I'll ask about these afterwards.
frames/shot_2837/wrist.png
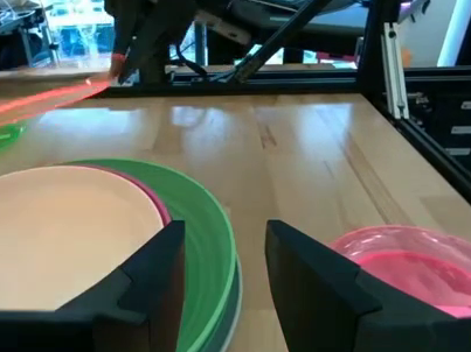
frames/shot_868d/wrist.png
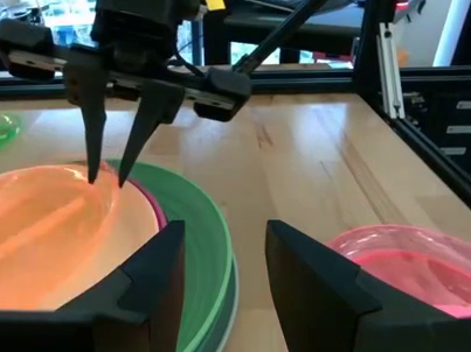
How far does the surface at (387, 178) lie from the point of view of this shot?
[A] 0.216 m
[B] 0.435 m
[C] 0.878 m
B

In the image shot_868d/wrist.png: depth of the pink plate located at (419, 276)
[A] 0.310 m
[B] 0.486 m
A

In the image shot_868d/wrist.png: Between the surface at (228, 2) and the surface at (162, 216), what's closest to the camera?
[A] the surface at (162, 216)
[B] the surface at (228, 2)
A

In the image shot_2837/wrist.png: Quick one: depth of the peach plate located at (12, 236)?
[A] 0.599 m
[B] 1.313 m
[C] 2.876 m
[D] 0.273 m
D

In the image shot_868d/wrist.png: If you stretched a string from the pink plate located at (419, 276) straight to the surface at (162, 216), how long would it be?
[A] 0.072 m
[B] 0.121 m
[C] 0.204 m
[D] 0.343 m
C

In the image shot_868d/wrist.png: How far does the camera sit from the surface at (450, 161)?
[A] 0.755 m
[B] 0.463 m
B

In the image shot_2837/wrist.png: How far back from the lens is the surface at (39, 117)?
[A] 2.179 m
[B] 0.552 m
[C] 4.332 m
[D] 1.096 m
B

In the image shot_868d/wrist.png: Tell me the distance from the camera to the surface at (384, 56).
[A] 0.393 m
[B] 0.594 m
B

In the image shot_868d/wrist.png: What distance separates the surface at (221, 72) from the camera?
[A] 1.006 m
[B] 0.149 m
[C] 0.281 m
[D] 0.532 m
C

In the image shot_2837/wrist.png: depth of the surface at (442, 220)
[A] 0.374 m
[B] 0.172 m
A

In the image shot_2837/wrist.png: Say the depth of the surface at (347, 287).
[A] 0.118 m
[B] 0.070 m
B

